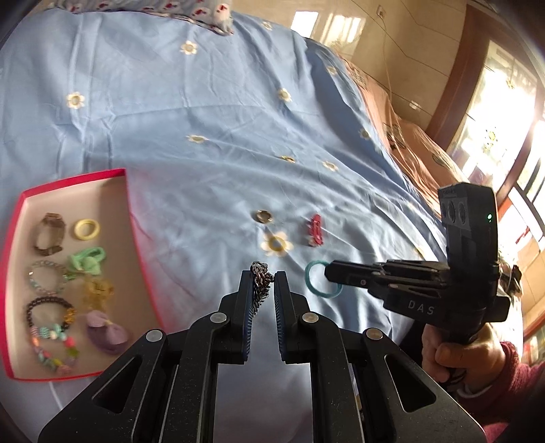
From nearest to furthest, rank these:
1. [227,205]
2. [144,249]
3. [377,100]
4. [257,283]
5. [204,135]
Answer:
[257,283] → [144,249] → [227,205] → [204,135] → [377,100]

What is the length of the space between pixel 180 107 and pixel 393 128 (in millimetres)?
1111

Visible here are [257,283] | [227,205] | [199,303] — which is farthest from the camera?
[227,205]

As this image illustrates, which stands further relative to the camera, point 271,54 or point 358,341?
point 271,54

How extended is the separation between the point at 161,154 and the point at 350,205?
38.7cm

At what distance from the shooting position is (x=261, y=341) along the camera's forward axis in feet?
0.598

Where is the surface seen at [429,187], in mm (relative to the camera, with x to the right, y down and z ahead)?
(835, -181, 795)

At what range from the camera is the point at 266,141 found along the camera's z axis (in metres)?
0.502

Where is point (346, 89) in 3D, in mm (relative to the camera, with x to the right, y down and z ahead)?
(325, -522, 642)

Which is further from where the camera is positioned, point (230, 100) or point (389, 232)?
point (230, 100)

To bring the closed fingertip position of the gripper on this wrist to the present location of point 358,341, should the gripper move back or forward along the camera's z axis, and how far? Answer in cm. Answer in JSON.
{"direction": "back", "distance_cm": 6.4}

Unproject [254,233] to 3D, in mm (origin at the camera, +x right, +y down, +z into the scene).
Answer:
(-11, 13, 292)

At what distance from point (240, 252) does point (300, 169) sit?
0.246 meters

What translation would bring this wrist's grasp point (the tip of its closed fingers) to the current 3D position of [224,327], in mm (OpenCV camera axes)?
(-15, 5, -57)

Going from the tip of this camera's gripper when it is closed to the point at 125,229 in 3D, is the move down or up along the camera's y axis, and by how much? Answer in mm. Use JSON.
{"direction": "up", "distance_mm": 28}

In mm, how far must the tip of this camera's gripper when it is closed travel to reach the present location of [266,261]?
131

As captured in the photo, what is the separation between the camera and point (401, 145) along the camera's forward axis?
2.956 ft

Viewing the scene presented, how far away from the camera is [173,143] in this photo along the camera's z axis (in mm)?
391

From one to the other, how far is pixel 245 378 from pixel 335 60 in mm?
1006

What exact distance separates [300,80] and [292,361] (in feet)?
2.565

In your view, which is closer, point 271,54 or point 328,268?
point 328,268

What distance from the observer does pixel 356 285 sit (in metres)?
0.170

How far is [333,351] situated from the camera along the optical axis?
0.058 m

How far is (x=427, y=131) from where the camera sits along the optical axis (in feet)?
3.562

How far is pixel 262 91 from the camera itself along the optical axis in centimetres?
53.8

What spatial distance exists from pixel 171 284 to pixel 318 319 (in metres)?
0.179

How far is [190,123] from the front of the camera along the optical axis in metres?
0.444
